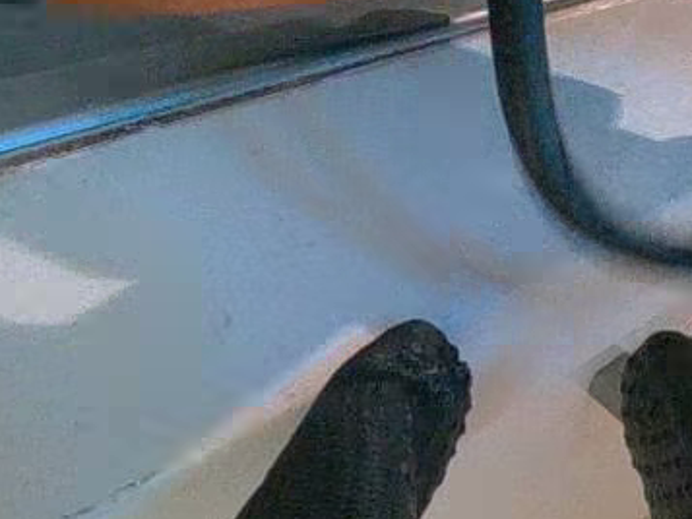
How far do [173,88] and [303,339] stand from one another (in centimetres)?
6.1

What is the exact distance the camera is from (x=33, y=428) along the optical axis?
0.336ft

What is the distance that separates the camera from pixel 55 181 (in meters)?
0.134

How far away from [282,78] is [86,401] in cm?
7.9

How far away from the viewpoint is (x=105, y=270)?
122 mm

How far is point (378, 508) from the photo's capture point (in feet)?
0.223

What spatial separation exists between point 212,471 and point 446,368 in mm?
34

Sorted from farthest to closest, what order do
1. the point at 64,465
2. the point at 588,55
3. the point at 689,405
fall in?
1. the point at 588,55
2. the point at 64,465
3. the point at 689,405

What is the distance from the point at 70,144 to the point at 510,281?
0.253ft

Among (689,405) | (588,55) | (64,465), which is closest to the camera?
(689,405)

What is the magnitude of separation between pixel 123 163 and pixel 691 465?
10.3 centimetres

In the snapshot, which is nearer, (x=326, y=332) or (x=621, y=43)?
(x=326, y=332)

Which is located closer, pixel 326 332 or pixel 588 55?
pixel 326 332

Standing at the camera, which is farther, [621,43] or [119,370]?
[621,43]

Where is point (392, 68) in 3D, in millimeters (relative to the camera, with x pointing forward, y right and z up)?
(167, 10, 40)

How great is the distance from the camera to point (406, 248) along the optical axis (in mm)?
129

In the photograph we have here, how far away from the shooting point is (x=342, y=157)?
0.144 m

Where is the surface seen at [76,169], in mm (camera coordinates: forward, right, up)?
(136, -43, 14)

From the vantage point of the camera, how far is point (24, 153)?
13.7 cm

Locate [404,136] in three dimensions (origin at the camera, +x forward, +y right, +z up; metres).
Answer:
(0.149, 0.011, 0.023)

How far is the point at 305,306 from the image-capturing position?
0.120 m

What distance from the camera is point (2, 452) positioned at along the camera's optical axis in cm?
10.0
